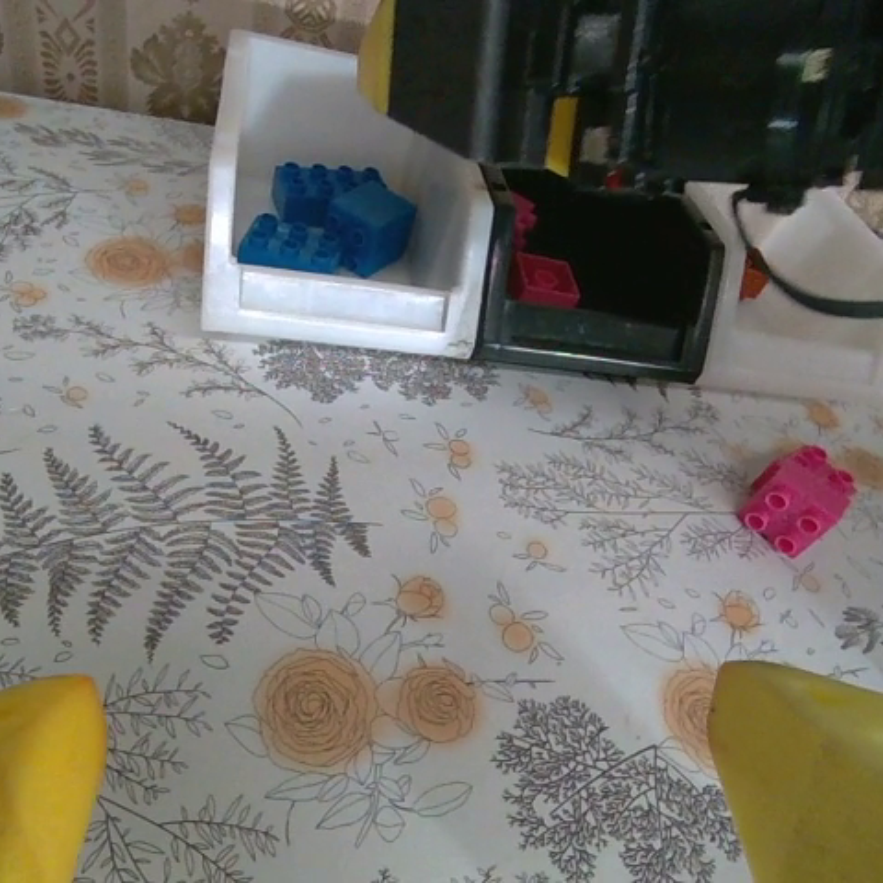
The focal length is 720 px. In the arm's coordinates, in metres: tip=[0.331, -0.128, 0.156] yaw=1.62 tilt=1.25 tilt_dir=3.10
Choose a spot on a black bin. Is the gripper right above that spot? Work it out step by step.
Black bin: at (589, 339)
Where the gripper would land: below the picture
Gap right in the picture ≈ 0.119 m
Gap up in the picture ≈ 0.233 m
Picture right, in the arm's axes = (cos(yaw), sin(yaw)) = (cos(1.62), sin(1.62)) = (-0.049, 0.999)
Picture up, in the arm's axes = (-sin(yaw), cos(yaw)) = (-0.999, -0.049)
Move = gap right × picture right + gap up × picture up = 0.119 × (-0.049, 0.999) + 0.233 × (-0.999, -0.049) = (-0.239, 0.107) m
Target = tip + move = (0.331, -0.128) + (-0.239, 0.107) = (0.092, -0.021) m
Length of the move = √((-0.239)² + 0.107²) = 0.262 m
Lined up (within 0.02 m)? 0.262 ≥ 0.02, so no
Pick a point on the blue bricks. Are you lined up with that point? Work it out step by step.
Blue bricks: at (333, 219)
Where the gripper would land: below the picture
Gap right in the picture ≈ -0.008 m
Gap up in the picture ≈ 0.306 m
Picture right, in the arm's axes = (cos(yaw), sin(yaw)) = (cos(1.62), sin(1.62)) = (-0.049, 0.999)
Picture up, in the arm's axes = (-sin(yaw), cos(yaw)) = (-0.999, -0.049)
Move = gap right × picture right + gap up × picture up = -0.008 × (-0.049, 0.999) + 0.306 × (-0.999, -0.049) = (-0.305, -0.023) m
Target = tip + move = (0.331, -0.128) + (-0.305, -0.023) = (0.026, -0.151) m
Length of the move = √((-0.305)² + (-0.023)²) = 0.306 m
Lined up (within 0.02 m)? 0.306 ≥ 0.02, so no
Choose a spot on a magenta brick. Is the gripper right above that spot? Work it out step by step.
Magenta brick: at (547, 276)
Where the gripper would land: below the picture
Gap right in the picture ≈ 0.111 m
Gap up in the picture ≈ 0.298 m
Picture right, in the arm's axes = (cos(yaw), sin(yaw)) = (cos(1.62), sin(1.62)) = (-0.049, 0.999)
Picture up, in the arm's axes = (-sin(yaw), cos(yaw)) = (-0.999, -0.049)
Move = gap right × picture right + gap up × picture up = 0.111 × (-0.049, 0.999) + 0.298 × (-0.999, -0.049) = (-0.303, 0.096) m
Target = tip + move = (0.331, -0.128) + (-0.303, 0.096) = (0.028, -0.032) m
Length of the move = √((-0.303)² + 0.096²) = 0.318 m
Lined up (within 0.02 m)? 0.318 ≥ 0.02, so no
